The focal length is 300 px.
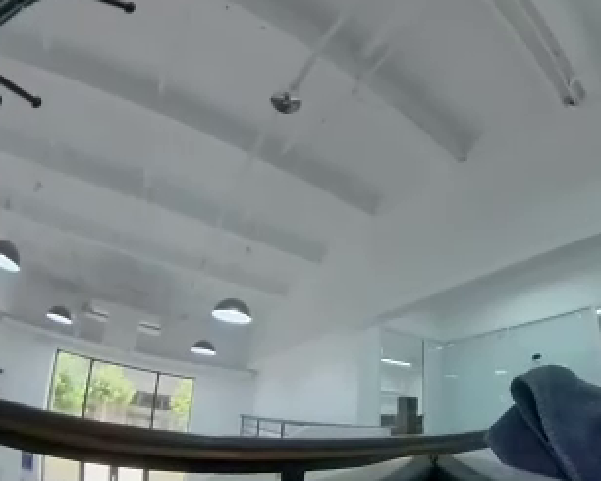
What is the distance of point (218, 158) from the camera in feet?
15.10

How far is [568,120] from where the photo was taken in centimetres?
237.9

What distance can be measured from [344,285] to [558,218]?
364.2cm

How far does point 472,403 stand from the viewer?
4.27 metres

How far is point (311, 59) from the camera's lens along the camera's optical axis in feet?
10.24

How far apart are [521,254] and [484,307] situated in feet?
9.49

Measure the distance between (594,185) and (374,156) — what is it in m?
2.87

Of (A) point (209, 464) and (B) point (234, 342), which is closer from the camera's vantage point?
(A) point (209, 464)

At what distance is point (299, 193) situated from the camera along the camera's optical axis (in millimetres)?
4992

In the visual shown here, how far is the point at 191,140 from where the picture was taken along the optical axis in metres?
4.40

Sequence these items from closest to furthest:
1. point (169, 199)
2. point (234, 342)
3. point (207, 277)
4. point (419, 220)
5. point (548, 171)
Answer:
1. point (548, 171)
2. point (419, 220)
3. point (169, 199)
4. point (207, 277)
5. point (234, 342)

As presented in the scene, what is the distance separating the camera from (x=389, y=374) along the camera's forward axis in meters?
5.05

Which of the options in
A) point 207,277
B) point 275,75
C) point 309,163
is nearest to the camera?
point 275,75

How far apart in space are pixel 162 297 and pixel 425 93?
21.178ft

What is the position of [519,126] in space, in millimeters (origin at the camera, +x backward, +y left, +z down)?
(-2998, -2471, -1588)

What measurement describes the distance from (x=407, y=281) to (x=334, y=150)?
2.10 m

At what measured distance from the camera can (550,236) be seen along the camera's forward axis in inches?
82.69

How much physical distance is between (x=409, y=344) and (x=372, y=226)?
2457 millimetres

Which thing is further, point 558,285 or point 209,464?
point 558,285

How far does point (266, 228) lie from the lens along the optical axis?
18.894 feet

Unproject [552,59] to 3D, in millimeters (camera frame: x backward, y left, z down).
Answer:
(-2140, -2174, -2009)

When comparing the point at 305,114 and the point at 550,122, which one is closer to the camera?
the point at 550,122

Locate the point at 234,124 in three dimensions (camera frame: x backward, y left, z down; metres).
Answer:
(-4.214, 0.904, -1.505)
